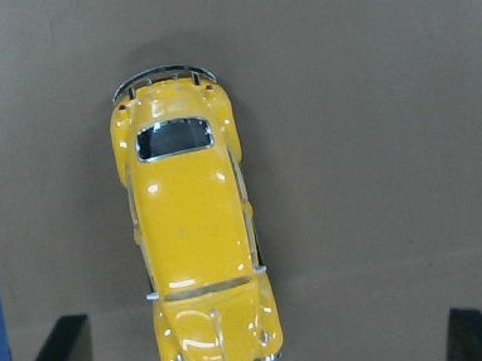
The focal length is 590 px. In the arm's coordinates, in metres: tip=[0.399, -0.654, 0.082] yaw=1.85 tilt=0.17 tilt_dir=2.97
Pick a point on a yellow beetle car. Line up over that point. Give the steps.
Yellow beetle car: at (173, 129)
Going straight down, the gripper lands at: (245, 283)
Offset right in the picture ~ -0.025 m
Offset up in the picture ~ 0.056 m
Picture right, in the arm's axes = (cos(yaw), sin(yaw)) = (cos(1.85), sin(1.85)) = (-0.276, 0.961)
Picture up, in the arm's axes = (-sin(yaw), cos(yaw)) = (-0.961, -0.276)
Move = offset right * picture right + offset up * picture up = -0.025 * (-0.276, 0.961) + 0.056 * (-0.961, -0.276) = (-0.047, -0.039) m
New position = tip + move = (0.399, -0.654) + (-0.047, -0.039) = (0.352, -0.693) m
Length of the move = sqrt((-0.047)**2 + (-0.039)**2) = 0.061 m
Lined up to begin with (within 0.02 m)? 0.061 >= 0.02, so no
